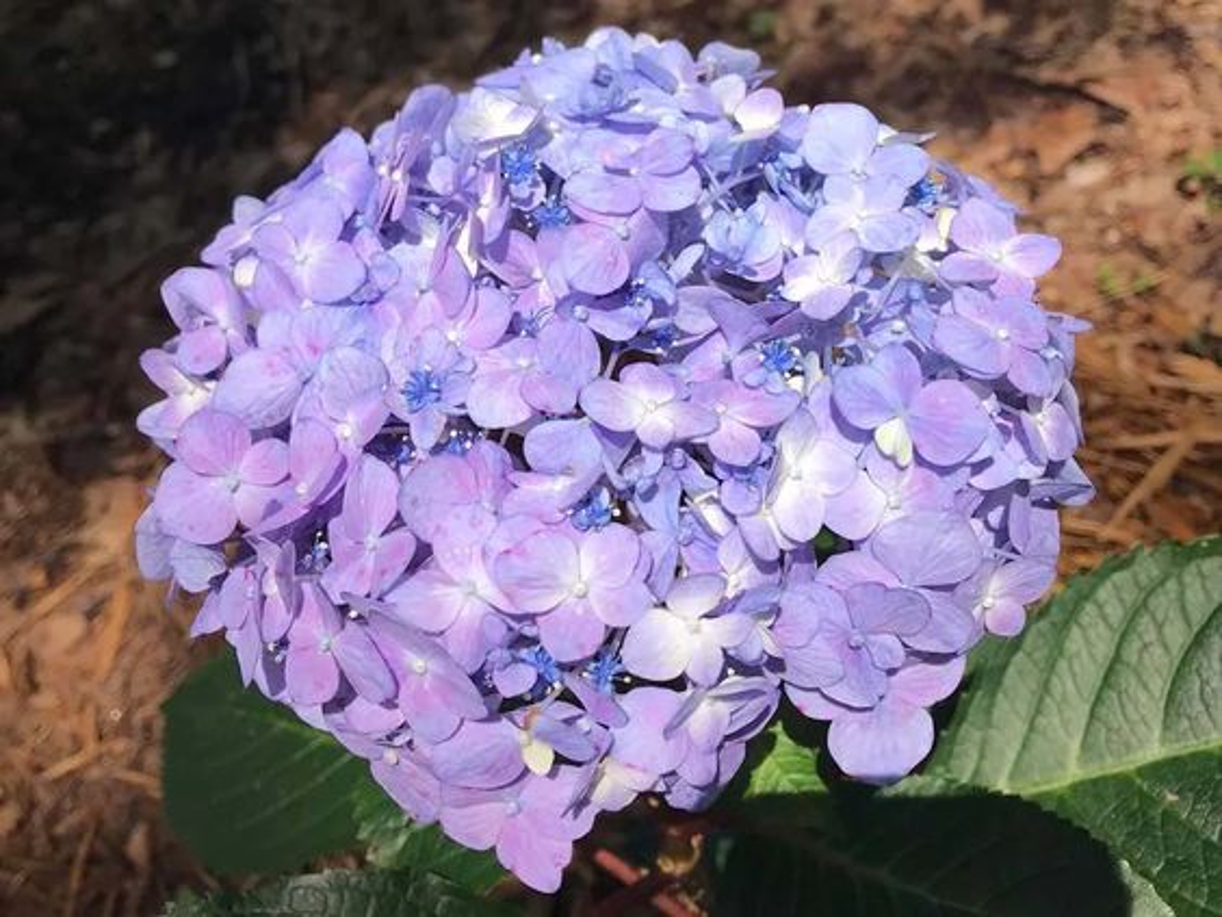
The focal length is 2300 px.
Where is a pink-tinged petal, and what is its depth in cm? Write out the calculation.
Position in the image: (928, 549)
Opposite edges: (872, 545), (980, 553)
Size in pixels = sqrt((980 - 872)**2 + (553 - 545)**2) = 108 px
Physical size ~ 2.1 cm
Depth = focal length * physical size / size in pixels = 2300 * 2.1 / 108 = 44.7 cm
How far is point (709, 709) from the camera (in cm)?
45.3
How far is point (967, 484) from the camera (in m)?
0.462
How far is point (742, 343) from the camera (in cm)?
45.3
